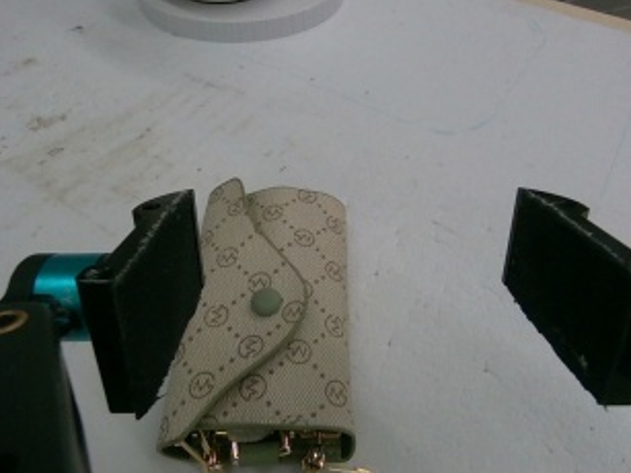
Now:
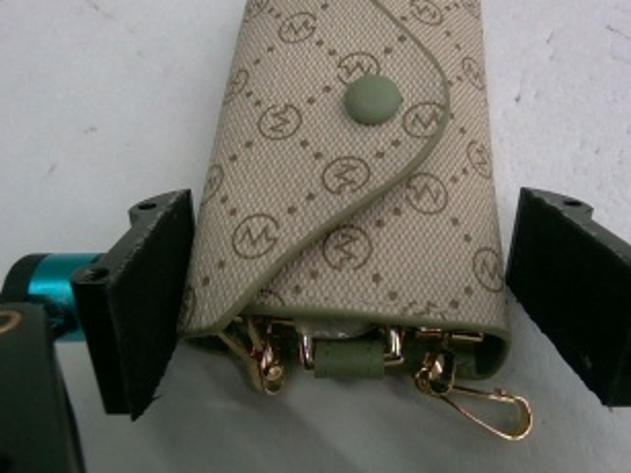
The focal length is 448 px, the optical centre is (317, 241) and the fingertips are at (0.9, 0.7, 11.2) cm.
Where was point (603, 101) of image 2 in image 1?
[429, 272]
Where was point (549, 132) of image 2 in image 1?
[395, 296]
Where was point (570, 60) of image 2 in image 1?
[409, 245]
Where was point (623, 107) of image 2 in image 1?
[441, 275]
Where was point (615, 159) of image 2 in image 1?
[436, 310]
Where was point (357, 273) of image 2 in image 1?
[258, 401]
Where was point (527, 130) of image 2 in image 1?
[381, 295]
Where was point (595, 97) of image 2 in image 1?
[424, 270]
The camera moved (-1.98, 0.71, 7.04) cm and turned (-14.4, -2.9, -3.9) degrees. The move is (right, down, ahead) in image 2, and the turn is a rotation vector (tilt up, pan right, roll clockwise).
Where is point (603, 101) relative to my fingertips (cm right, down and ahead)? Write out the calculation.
Same point in image 1: (429, 272)
Lens distortion: small
Without the rotation = (429, 272) rotated by (14.4, 2.9, 3.9) degrees = (457, 167)
Shift in x = 457 − 603 = -146 px
Pixels from centre = 457 − 317 = 140 px
Depth = (focal length × move right − pixels from centre × move ahead) ÷ shift = (448 × (-1.98) − 140 × 7.04) ÷ (-146) = (-887.04 − 985.6) ÷ (-146) = -1872.64 ÷ (-146) = 12.8 cm
Right of the camera = (x − centre x) × depth ÷ focal length = (603 − 317) × 12.8 ÷ 448 = 8.2 cm
Down from the camera = (y − centre y) × depth ÷ focal length = (101 − 241) × 12.8 ÷ 448 = -4.0 cm
Offset = (right, down, depth) − fingertips = (8.2, -4.0, 12.8) − (0.9, 0.7, 11.2) = (7.3, -4.7, 1.6) cm
Between the fingers? no
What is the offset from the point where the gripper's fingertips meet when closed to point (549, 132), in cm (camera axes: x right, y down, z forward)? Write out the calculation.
Same point in image 1: (395, 296)
Lens distortion: small
Without the rotation = (395, 296) rotated by (14.4, 2.9, 3.9) degrees = (419, 189)
Shift in x = 419 − 549 = -130 px
Pixels from centre = 419 − 317 = 102 px
Depth = (focal length × move right − pixels from centre × move ahead) ÷ shift = (448 × (-1.98) − 102 × 7.04) ÷ (-130) = (-887.04 − 718.08) ÷ (-130) = -1605.12 ÷ (-130) = 12.3 cm
Right of the camera = (x − centre x) × depth ÷ focal length = (549 − 317) × 12.3 ÷ 448 = 6.4 cm
Down from the camera = (y − centre y) × depth ÷ focal length = (132 − 241) × 12.3 ÷ 448 = -3.0 cm
Offset = (right, down, depth) − fingertips = (6.4, -3.0, 12.3) − (0.9, 0.7, 11.2) = (5.5, -3.7, 1.1) cm
Between the fingers? no
